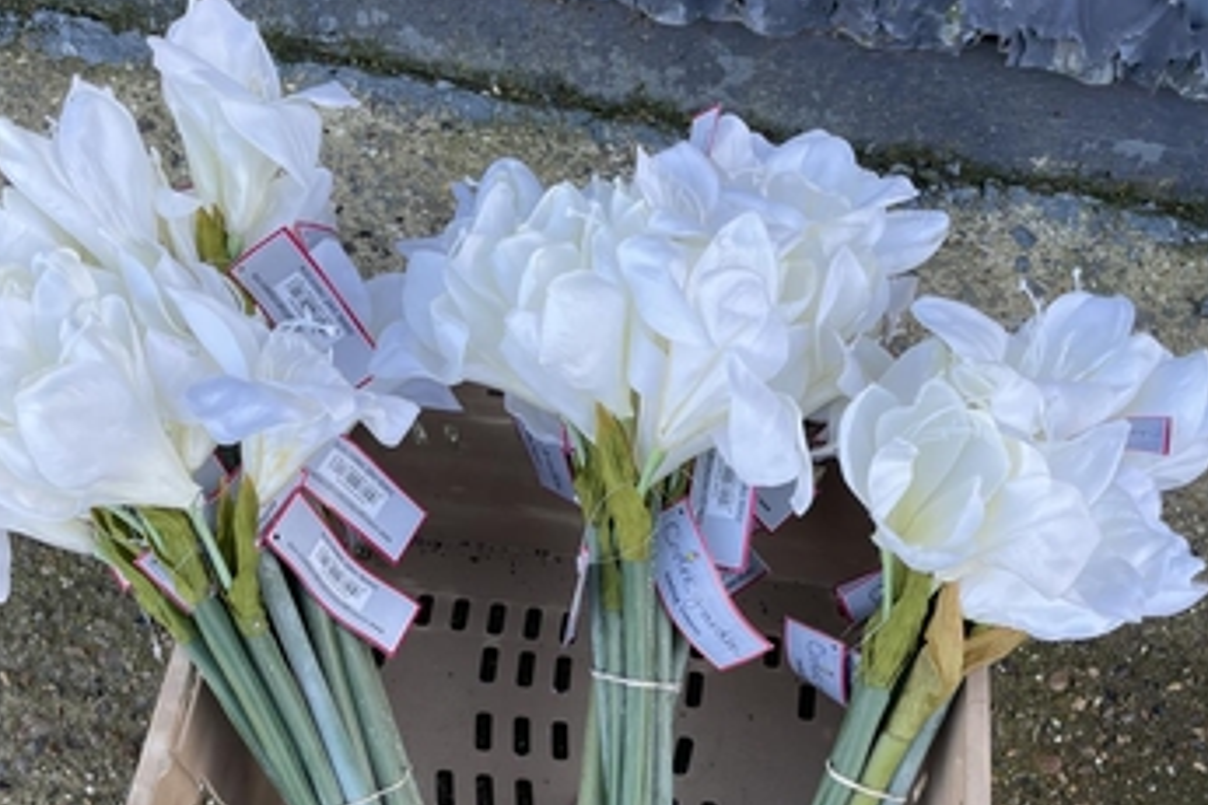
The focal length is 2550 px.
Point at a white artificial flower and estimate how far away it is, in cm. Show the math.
Pixel: (1020, 481)
Endpoints: (877, 372), (1188, 607)
Size in pixels = √((1188 - 877)² + (607 - 372)²) = 390 px
Physical size ≈ 17.0 cm
Depth = focal length × physical size / size in pixels = 2550 × 17.0 / 390 = 111.2 cm
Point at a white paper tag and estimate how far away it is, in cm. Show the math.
Pixel: (702, 593)
Endpoints: (660, 516), (737, 663)
Size in pixels = √((737 - 660)² + (663 - 516)²) = 166 px
Physical size ≈ 8.0 cm
Depth = focal length × physical size / size in pixels = 2550 × 8.0 / 166 = 122.9 cm
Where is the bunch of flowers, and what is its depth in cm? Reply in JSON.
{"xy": [204, 481], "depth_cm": 119.9}
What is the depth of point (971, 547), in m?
1.115
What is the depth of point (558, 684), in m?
1.529
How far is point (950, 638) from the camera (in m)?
1.176
